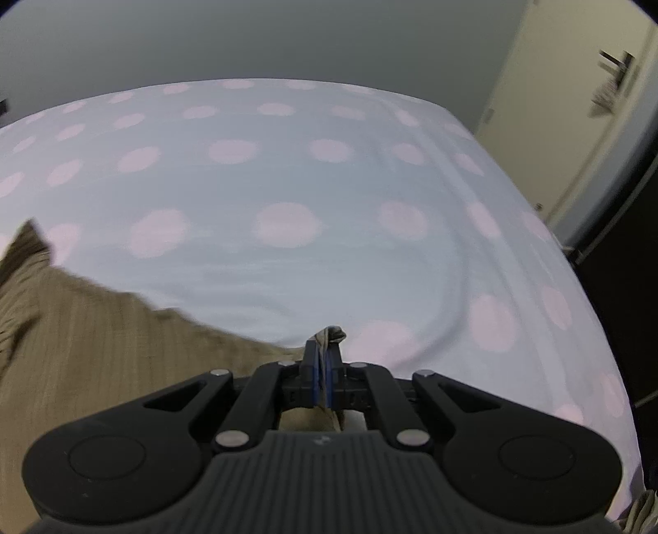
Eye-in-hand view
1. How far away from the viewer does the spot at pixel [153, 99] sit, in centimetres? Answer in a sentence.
Relative to the camera, the spot at pixel [153, 99] sits at a depth of 49.0 centimetres.
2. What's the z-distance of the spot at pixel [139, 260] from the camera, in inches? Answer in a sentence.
The spot at pixel [139, 260] appears at a camera distance of 10.7 inches.
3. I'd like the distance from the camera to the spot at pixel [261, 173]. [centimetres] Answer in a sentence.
The estimated depth of the spot at pixel [261, 173] from the camera is 37.6 centimetres.
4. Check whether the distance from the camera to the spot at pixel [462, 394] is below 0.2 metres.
yes
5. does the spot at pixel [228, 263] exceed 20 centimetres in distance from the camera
yes
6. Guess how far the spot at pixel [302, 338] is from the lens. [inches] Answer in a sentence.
From the viewpoint of this photo, the spot at pixel [302, 338] is 9.9 inches away.
